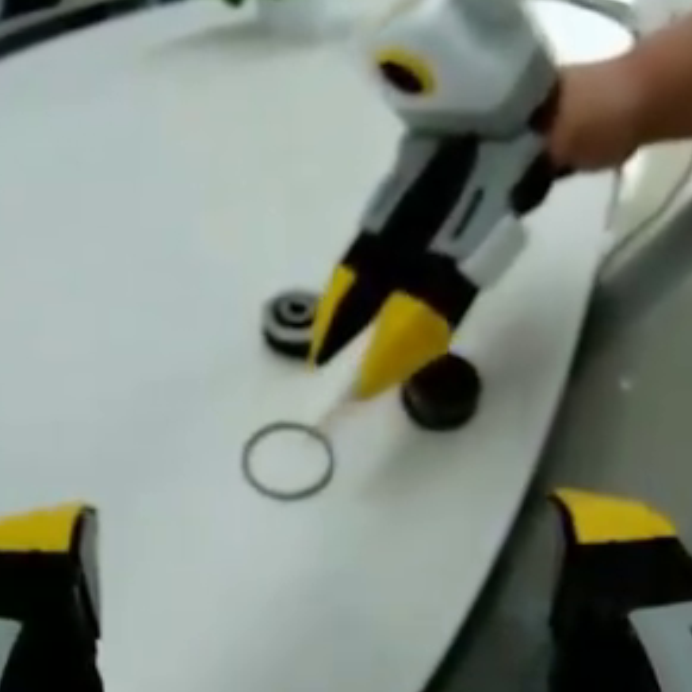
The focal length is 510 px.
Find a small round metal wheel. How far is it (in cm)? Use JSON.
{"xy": [291, 307], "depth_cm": 29.7}
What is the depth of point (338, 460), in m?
0.239
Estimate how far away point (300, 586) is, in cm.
18.9
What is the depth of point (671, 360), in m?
0.266
